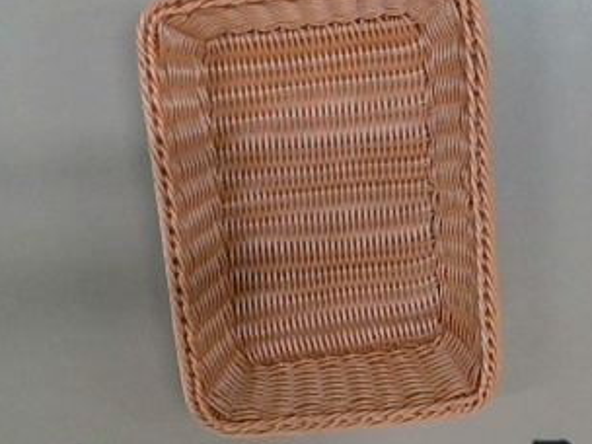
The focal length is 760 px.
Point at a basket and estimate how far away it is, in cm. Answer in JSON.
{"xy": [314, 106], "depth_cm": 59.1}
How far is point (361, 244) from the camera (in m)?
0.614
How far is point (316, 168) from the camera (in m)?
0.600
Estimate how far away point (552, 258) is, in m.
0.624
